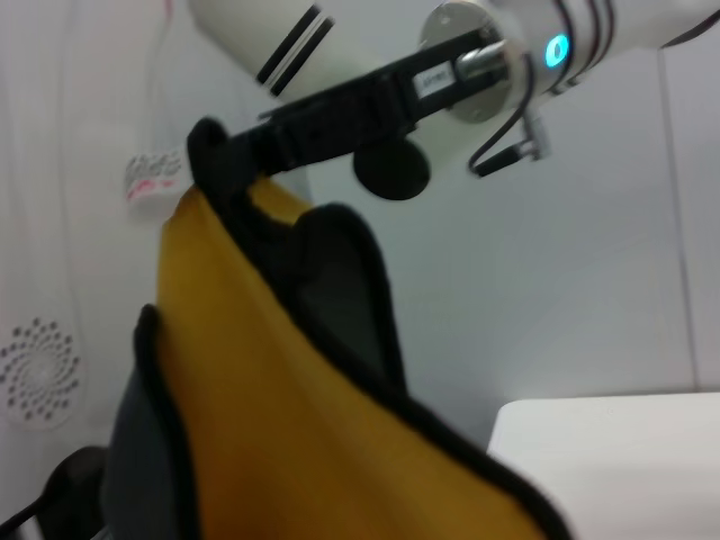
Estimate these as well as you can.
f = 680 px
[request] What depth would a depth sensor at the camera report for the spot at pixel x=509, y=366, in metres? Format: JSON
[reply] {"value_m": 0.760}
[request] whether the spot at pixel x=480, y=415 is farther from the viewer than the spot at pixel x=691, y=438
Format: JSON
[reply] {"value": true}
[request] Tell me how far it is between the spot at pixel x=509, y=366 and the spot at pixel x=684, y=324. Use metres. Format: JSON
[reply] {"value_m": 0.183}
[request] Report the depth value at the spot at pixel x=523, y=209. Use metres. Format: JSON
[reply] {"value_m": 0.705}
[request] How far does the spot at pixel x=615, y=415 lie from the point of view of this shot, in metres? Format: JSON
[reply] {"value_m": 0.696}
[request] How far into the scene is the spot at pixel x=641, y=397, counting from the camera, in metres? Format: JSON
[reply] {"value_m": 0.722}
